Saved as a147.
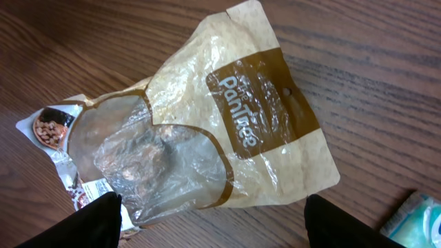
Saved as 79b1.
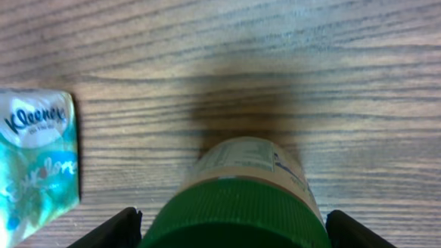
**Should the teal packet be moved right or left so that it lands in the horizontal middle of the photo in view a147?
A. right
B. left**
B

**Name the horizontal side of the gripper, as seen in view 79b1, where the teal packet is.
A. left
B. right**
A

